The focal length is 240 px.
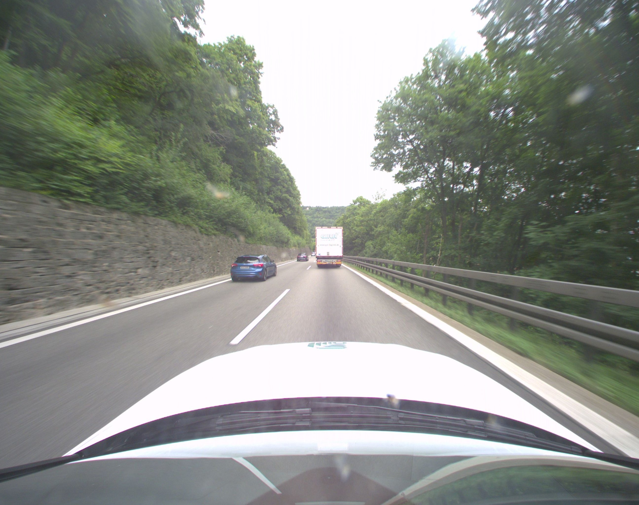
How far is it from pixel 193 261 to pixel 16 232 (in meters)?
7.13

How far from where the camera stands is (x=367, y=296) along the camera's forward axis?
8.37 m

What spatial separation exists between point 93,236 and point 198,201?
7.52 meters

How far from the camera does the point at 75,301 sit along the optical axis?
6.32 meters

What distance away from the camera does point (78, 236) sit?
6859 mm

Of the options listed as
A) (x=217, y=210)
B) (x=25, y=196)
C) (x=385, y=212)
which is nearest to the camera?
(x=25, y=196)

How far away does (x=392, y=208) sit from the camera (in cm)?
4112

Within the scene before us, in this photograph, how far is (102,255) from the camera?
7.49 meters

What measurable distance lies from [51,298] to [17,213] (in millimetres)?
2114

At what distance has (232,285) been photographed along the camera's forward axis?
11429 millimetres

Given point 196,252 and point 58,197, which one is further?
point 196,252

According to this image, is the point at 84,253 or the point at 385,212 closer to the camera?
the point at 84,253

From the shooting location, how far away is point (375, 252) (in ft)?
155

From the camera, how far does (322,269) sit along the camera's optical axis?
72.8 feet

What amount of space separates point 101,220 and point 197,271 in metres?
5.23

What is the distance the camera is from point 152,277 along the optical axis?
930 centimetres

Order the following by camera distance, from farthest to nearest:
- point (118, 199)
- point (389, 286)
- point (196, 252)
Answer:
point (196, 252), point (389, 286), point (118, 199)

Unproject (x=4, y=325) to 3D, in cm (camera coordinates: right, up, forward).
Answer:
(-658, -151, 492)

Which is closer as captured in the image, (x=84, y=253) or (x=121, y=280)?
(x=84, y=253)

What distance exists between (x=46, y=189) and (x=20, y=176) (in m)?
0.53

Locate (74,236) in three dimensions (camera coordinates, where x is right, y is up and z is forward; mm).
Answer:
(-7072, 402, 6767)

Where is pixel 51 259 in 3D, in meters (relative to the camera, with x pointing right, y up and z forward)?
(-6.91, -0.20, 6.05)

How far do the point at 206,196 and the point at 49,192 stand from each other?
8.30 metres
